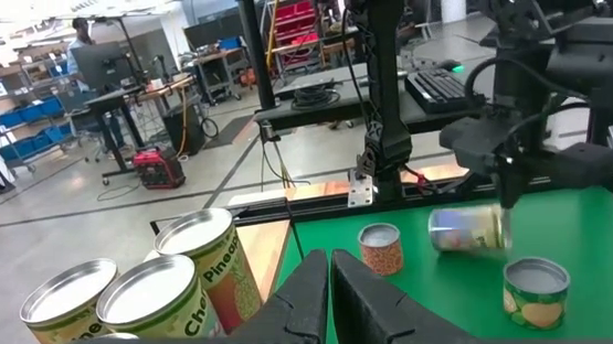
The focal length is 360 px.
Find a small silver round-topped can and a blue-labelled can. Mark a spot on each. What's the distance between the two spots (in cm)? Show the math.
Small silver round-topped can: pixel (154, 304), depth ≈ 22.4 cm
Blue-labelled can: pixel (471, 227), depth ≈ 51.6 cm
Gap in the image plane ≈ 34.4 cm
Depth gap = 51.6 - 22.4 = 29.2 cm
Straight-line distance = √(gap in the image plane² + depth gap²) = √(34.4² + 29.2²) = 45.1 cm
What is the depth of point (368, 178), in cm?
81.7
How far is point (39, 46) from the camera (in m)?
4.77
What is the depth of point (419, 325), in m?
0.06
